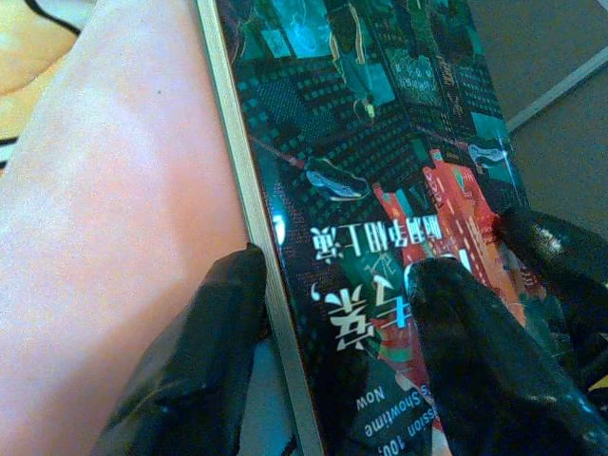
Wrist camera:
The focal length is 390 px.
The image puts the book @ (379,191) at a depth of 12.4 cm.
Between the spot at (89,401) and the spot at (465,115), the lens is nearest to the spot at (89,401).
Seen from the camera, the spot at (282,234) lies at a depth of 9.7 cm.
Of the spot at (83,373) and the spot at (323,256), the more remote from the camera is the spot at (323,256).
The spot at (565,237) appears at a camera distance of 14.1 cm.
The 3D distance between the spot at (465,115) and the book @ (379,191) comes to 8.0 cm.
